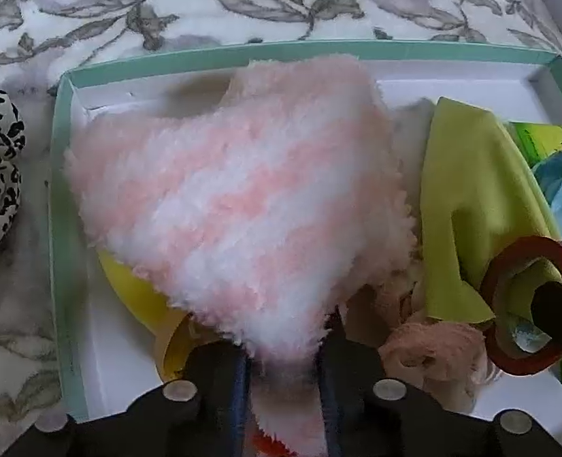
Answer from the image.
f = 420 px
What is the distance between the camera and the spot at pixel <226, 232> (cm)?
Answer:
Around 9.7 centimeters
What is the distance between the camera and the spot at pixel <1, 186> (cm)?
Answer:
Around 15.7 centimeters
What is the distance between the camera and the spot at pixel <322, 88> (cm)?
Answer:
Around 11.7 centimeters
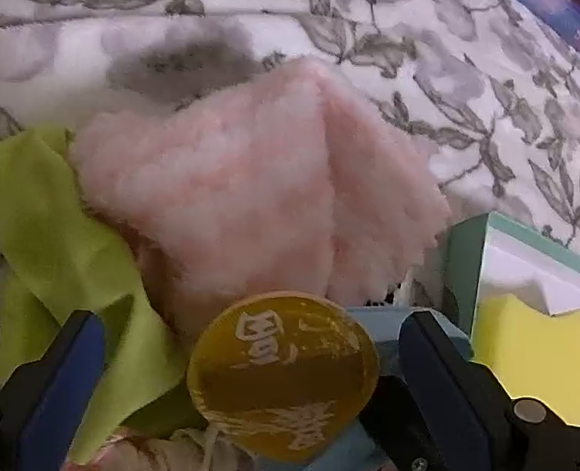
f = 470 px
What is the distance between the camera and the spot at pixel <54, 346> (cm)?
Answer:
Around 8.8 centimeters
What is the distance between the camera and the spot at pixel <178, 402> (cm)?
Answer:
Around 14.5 centimeters
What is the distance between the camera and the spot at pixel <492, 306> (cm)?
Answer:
Around 21.9 centimeters
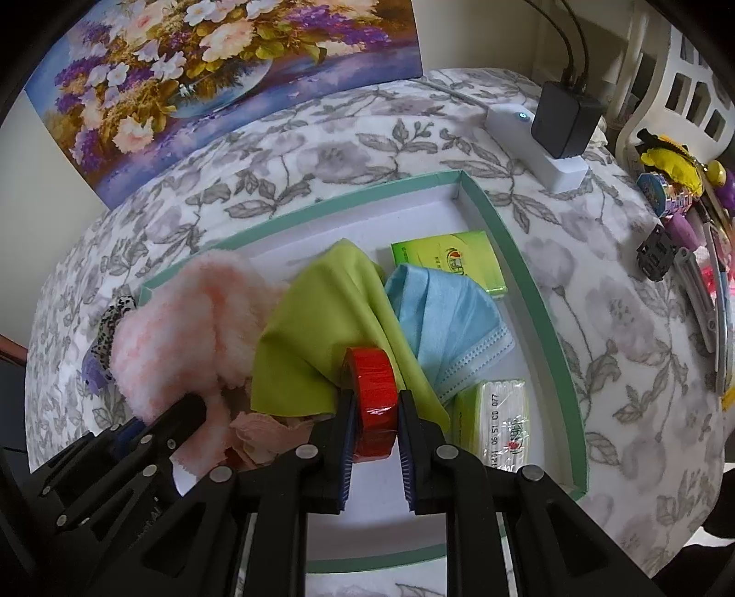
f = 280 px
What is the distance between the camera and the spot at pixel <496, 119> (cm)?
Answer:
Around 21.1 centimeters
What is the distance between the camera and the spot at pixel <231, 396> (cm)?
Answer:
Around 14.6 centimeters
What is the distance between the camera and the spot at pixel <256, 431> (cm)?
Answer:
Around 12.5 centimeters
